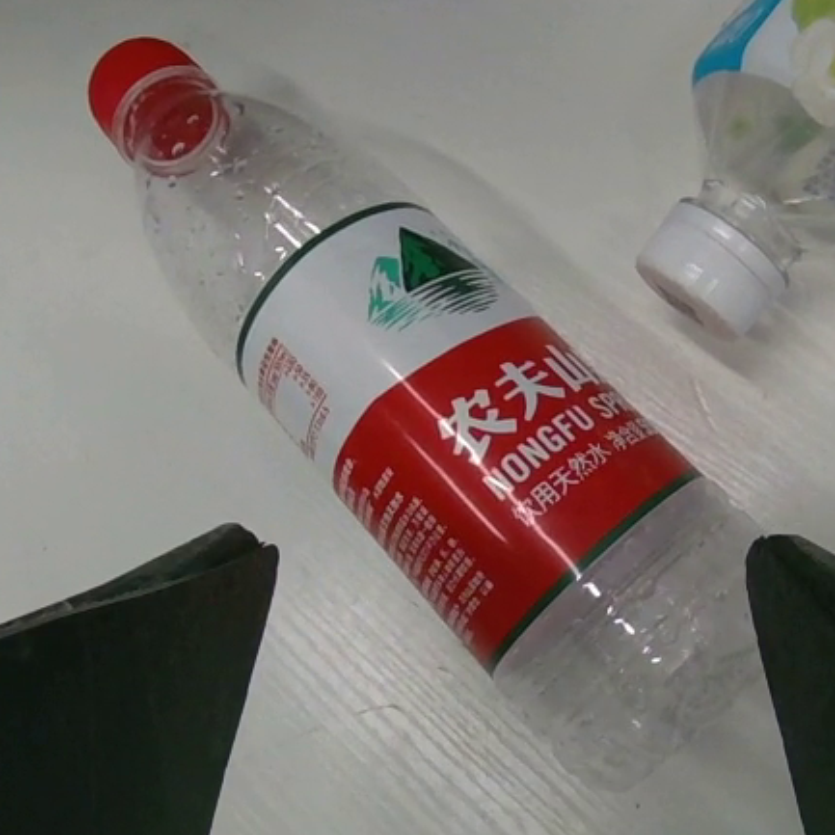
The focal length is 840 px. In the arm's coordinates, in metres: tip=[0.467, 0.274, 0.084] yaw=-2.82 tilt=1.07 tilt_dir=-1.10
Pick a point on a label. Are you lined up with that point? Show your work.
Label: at (494, 461)
Going straight down, the gripper lands at: (514, 551)
Error right in the image ≈ -0.004 m
Error up in the image ≈ 0.016 m
Image right, in the arm's axes = (cos(yaw), sin(yaw)) = (cos(-2.82), sin(-2.82)) = (-0.949, -0.316)
Image up, in the arm's axes = (-sin(yaw), cos(yaw)) = (0.316, -0.949)
Move = error right · image right + error up · image up = -0.004 · (-0.949, -0.316) + 0.016 · (0.316, -0.949) = (0.009, -0.014) m
Goal = tip + move = (0.467, 0.274) + (0.009, -0.014) = (0.476, 0.260) m
Distance to move = √(0.009² + (-0.014)²) = 0.017 m
Lined up (within 0.02 m)? 0.017 < 0.02, so yes
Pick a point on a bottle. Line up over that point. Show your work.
Bottle: at (558, 529)
Going straight down, the gripper lands at: (514, 551)
Error right in the image ≈ 0.008 m
Error up in the image ≈ 0.004 m
Image right, in the arm's axes = (cos(yaw), sin(yaw)) = (cos(-2.82), sin(-2.82)) = (-0.949, -0.316)
Image up, in the arm's axes = (-sin(yaw), cos(yaw)) = (0.316, -0.949)
Move = error right · image right + error up · image up = 0.008 · (-0.949, -0.316) + 0.004 · (0.316, -0.949) = (-0.006, -0.006) m
Goal = tip + move = (0.467, 0.274) + (-0.006, -0.006) = (0.461, 0.268) m
Distance to move = √((-0.006)² + (-0.006)²) = 0.008 m
Lined up already (within 0.02 m)? 0.008 < 0.02, so yes
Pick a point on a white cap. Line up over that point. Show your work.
White cap: at (710, 272)
Going straight down, the gripper lands at: (514, 551)
Error right in the image ≈ 0.036 m
Error up in the image ≈ 0.058 m
Image right, in the arm's axes = (cos(yaw), sin(yaw)) = (cos(-2.82), sin(-2.82)) = (-0.949, -0.316)
Image up, in the arm's axes = (-sin(yaw), cos(yaw)) = (0.316, -0.949)
Move = error right · image right + error up · image up = 0.036 · (-0.949, -0.316) + 0.058 · (0.316, -0.949) = (-0.016, -0.066) m
Goal = tip + move = (0.467, 0.274) + (-0.016, -0.066) = (0.451, 0.208) m
Distance to move = √((-0.016)² + (-0.066)²) = 0.068 m
Lined up already (within 0.02 m)? 0.068 ≥ 0.02, so no
